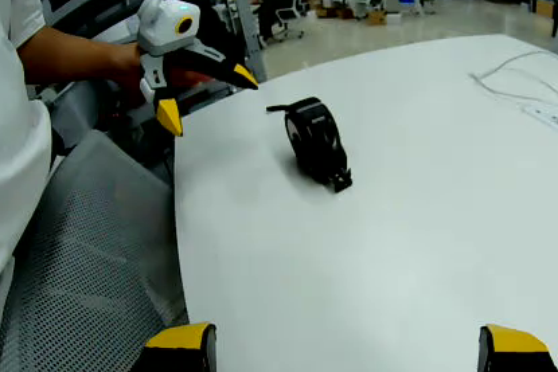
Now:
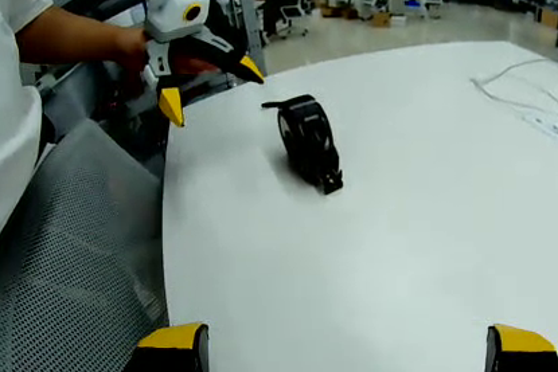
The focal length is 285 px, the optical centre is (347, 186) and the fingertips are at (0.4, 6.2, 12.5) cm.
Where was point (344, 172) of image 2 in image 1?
[352, 171]
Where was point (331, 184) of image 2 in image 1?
[341, 182]
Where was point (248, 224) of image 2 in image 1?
[259, 226]
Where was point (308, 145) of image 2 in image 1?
[316, 146]
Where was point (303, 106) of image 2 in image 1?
[310, 109]
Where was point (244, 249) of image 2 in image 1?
[256, 249]
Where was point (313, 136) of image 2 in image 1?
[322, 137]
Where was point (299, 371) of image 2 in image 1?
[308, 366]
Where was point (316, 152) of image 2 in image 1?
[324, 152]
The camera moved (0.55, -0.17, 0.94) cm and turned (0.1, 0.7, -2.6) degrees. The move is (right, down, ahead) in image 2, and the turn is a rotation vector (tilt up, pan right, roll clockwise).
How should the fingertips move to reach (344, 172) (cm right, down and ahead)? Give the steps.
Same point in image 1: (352, 171)
Lens distortion: small
With the camera's turn undone = (352, 171) rotated by (-0.1, -0.7, 2.6) degrees = (349, 172)
Shift in x = 349 - 344 = 5 px, too small to triangulate
Depth ≈ 33.5 cm
Right of the camera = (x - centre x) · depth / focal length = (344 - 347) · 33.5 / 285 = -0.4 cm
Down from the camera = (y - centre y) · depth / focal length = (172 - 186) · 33.5 / 285 = -1.6 cm
Offset = (right, down, depth) - fingertips = (-0.4, -1.6, 33.5) - (0.4, 6.2, 12.5) = (-0.8, -7.8, 21.0) cm
Between the fingers? no
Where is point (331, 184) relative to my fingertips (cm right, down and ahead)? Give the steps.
Same point in image 1: (341, 182)
Lens distortion: small
With the camera's turn undone = (341, 182) rotated by (-0.1, -0.7, 2.6) degrees = (338, 182)
Shift in x = 338 - 331 = 7 px, too small to triangulate
Depth ≈ 30.8 cm
Right of the camera = (x - centre x) · depth / focal length = (331 - 347) · 30.8 / 285 = -1.7 cm
Down from the camera = (y - centre y) · depth / focal length = (184 - 186) · 30.8 / 285 = -0.2 cm
Offset = (right, down, depth) - fingertips = (-1.7, -0.2, 30.8) - (0.4, 6.2, 12.5) = (-2.1, -6.4, 18.3) cm
Between the fingers? no
